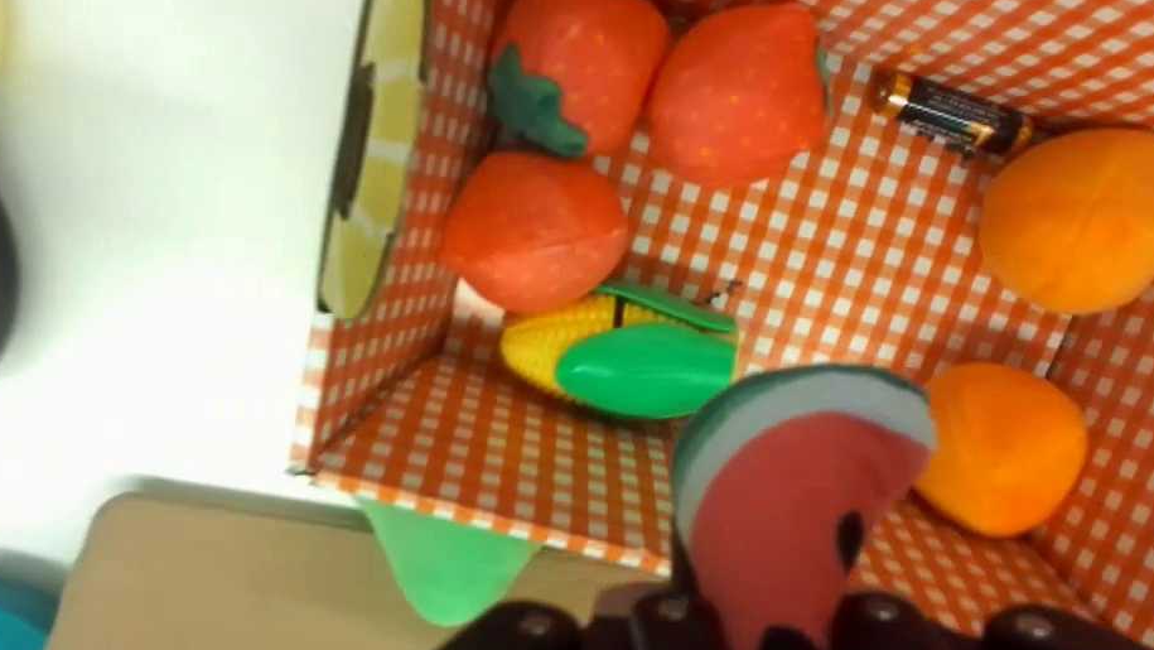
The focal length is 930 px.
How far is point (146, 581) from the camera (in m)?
0.324
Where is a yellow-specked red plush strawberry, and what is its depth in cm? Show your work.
Position in the image: (734, 104)
Opposite edges: (648, 104), (821, 89)
Size in the image = √((821 − 648)² + (104 − 89)²) = 174 px
Physical size ≈ 5.0 cm
Depth = focal length × physical size ÷ size in the image = 930 × 5.0 ÷ 174 = 26.7 cm
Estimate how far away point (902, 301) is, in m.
0.325
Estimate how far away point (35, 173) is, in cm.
31.8
